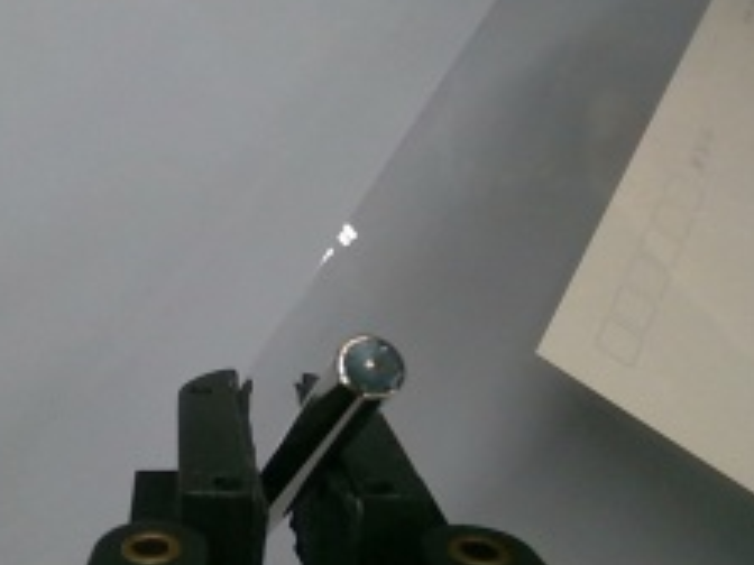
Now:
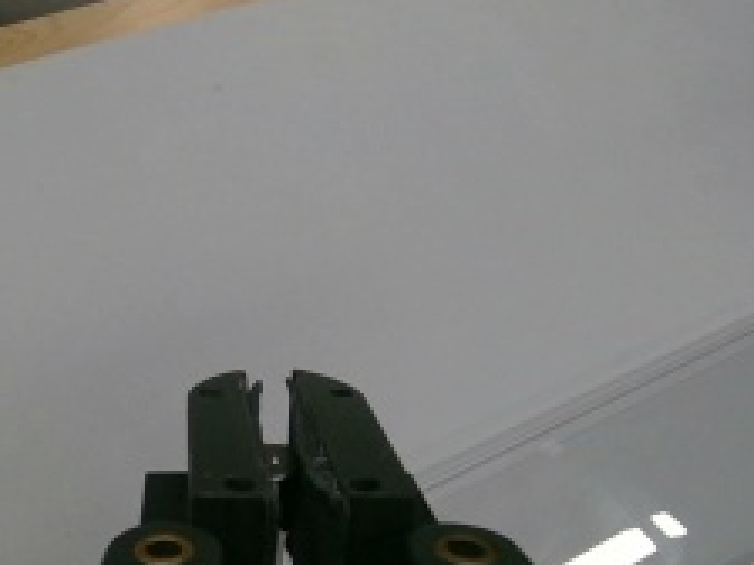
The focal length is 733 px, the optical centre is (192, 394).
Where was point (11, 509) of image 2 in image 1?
out of view
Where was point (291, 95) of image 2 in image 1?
out of view
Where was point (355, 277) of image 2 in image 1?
[54, 274]
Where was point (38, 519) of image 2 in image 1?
out of view
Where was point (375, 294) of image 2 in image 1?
[71, 287]
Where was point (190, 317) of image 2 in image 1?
out of view
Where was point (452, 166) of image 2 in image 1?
[137, 149]
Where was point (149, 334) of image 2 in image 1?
out of view
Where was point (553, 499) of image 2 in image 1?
hidden
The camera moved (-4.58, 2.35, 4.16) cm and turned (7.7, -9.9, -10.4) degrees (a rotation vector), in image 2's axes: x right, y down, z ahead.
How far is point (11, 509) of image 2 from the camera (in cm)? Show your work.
Match in image 1: out of view, so can't triangulate
Depth ~ 17.0 cm
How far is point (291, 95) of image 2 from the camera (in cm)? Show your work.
Match in image 1: out of view, so can't triangulate
Depth ~ 27.3 cm
